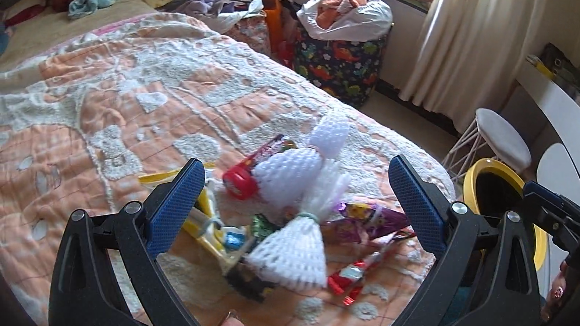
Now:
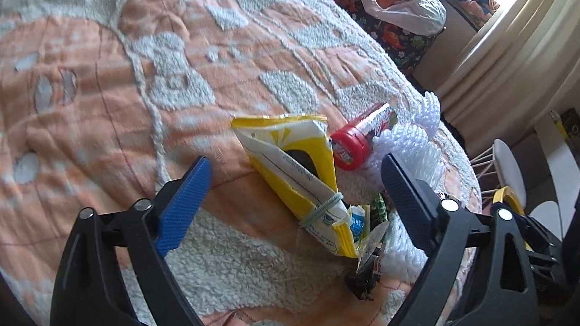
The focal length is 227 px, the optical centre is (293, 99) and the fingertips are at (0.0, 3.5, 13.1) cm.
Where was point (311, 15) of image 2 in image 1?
[222, 74]
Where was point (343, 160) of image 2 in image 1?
[235, 192]
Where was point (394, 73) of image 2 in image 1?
[308, 99]
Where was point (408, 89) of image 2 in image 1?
[327, 109]
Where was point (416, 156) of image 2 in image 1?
[298, 176]
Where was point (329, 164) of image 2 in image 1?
[206, 198]
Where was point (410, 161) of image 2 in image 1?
[290, 183]
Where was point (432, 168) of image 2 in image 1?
[331, 182]
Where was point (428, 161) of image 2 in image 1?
[323, 176]
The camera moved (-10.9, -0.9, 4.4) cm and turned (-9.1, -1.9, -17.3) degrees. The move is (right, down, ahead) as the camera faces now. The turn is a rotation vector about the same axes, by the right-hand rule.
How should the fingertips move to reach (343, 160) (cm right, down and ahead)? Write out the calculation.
Same point in image 1: (235, 192)
Lens distortion: too large to triangulate
Depth ≈ 17.3 cm
Right of the camera ≈ 4.0 cm
Down from the camera ≈ 4.8 cm
Offset = (right, down, depth) - fingertips = (4.0, 4.8, 17.3) - (0.0, 3.5, 13.1) = (4.0, 1.3, 4.2) cm
Between the fingers? no
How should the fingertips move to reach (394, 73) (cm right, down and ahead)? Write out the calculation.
Same point in image 1: (308, 99)
Lens distortion: too large to triangulate
Depth ≈ 31.6 cm
Right of the camera ≈ 15.2 cm
Down from the camera ≈ -3.9 cm
Offset = (right, down, depth) - fingertips = (15.2, -3.9, 31.6) - (0.0, 3.5, 13.1) = (15.2, -7.4, 18.5) cm
Between the fingers? no
